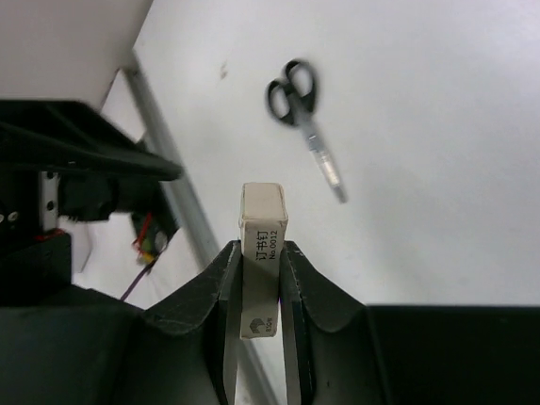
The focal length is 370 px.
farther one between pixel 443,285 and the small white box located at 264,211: Pixel 443,285
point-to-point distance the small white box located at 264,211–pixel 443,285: 20.1 centimeters
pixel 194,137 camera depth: 51.5 centimeters
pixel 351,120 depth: 33.3 centimeters
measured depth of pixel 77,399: 2.9 centimeters
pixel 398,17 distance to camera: 30.6 centimeters
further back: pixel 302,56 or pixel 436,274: Pixel 302,56
